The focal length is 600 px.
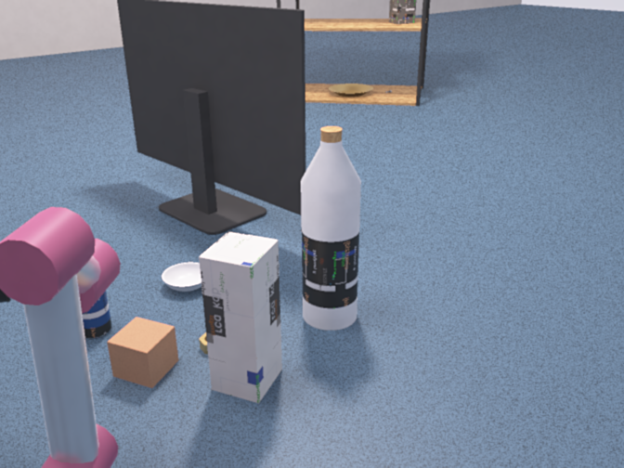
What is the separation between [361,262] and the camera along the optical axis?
1156 millimetres

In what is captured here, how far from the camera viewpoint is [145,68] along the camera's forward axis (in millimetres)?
1379

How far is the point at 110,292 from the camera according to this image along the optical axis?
105.4 centimetres

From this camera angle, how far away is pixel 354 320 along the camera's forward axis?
38.31 inches

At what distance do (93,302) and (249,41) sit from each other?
67.0 centimetres

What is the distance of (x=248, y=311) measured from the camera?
740mm

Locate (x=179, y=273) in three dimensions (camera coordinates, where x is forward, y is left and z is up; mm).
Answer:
(1097, 243, -73)

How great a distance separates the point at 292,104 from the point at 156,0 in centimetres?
43.8

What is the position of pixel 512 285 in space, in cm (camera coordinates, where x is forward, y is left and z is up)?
(107.8, -34.7, -9.0)

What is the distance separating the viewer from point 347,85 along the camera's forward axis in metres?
2.456

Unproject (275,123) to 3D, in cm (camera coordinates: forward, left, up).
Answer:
(112.7, 6.9, 20.7)

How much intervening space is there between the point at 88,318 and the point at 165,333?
0.154 meters

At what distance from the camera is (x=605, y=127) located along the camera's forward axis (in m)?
1.954

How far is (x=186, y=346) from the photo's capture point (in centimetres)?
91.2

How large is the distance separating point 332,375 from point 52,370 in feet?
1.444

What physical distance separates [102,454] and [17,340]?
438mm

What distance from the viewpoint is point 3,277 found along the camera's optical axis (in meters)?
0.452
